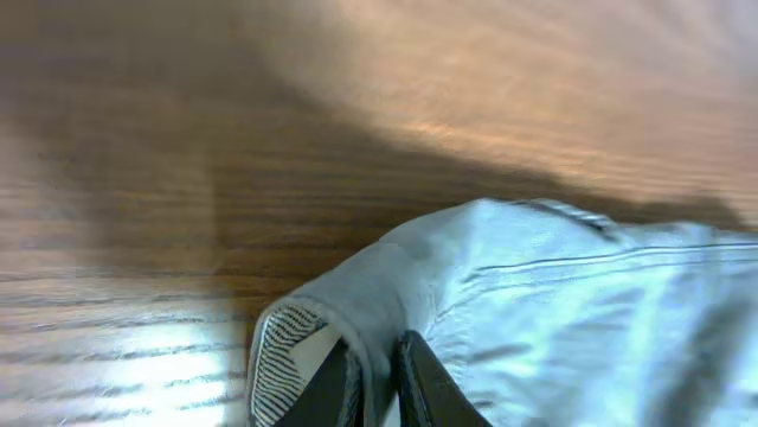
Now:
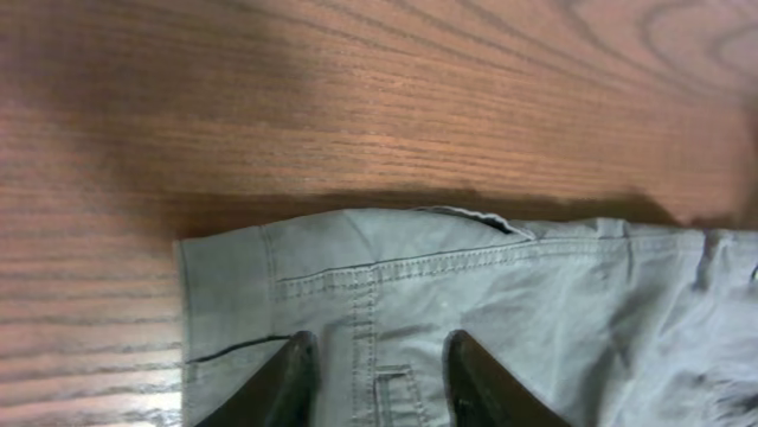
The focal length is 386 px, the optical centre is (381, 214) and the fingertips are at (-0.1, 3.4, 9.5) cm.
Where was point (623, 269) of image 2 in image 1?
[711, 283]
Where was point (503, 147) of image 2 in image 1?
[565, 141]
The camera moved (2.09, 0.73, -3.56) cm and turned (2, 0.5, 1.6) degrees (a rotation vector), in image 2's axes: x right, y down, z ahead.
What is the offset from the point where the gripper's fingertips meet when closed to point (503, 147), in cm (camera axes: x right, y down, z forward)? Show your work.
Same point in image 1: (565, 141)
Lens distortion: small
Corrected for the turn = (565, 141) rotated by (-2, -0.5, -1.6) degrees = (558, 150)
Shift in x = 558 − 503 = 55 px
Pixels from centre = 558 − 381 = 177 px
Depth = (focal length × move right − pixels from centre × move ahead) / shift = (386 × 2.09 − 177 × (-3.56)) / 55 = (806.74 − (-630.12)) / 55 = 1436.86 / 55 = 26.1 cm
Right of the camera = (x − centre x) × depth / focal length = (503 − 381) × 26.1 / 386 = 8.2 cm
Down from the camera = (y − centre y) × depth / focal length = (147 − 214) × 26.1 / 386 = -4.5 cm
From the fingertips = (right, down, depth) − fingertips = (8.2, -4.5, 26.1) − (-0.1, 3.4, 9.5) = (8.3, -7.9, 16.6) cm
Would the fingertips close on that exact spot? no
